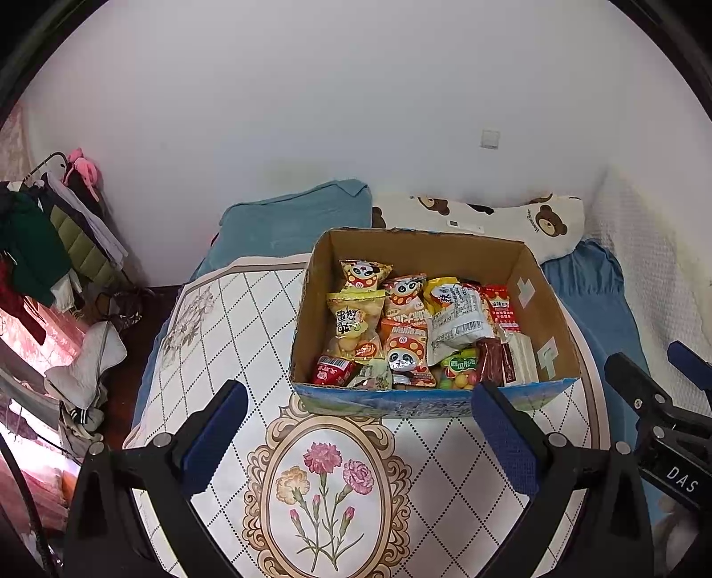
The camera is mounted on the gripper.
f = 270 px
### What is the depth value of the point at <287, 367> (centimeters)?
36.3 cm, roughly.

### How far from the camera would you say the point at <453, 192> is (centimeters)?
Roughly 106.8 cm from the viewpoint.

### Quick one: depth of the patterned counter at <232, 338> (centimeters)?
It's 39.8 cm away.

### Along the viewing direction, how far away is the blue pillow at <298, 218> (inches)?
Maybe 42.5 in.

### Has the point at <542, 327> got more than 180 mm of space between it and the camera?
Yes

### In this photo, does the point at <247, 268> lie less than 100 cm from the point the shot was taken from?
Yes

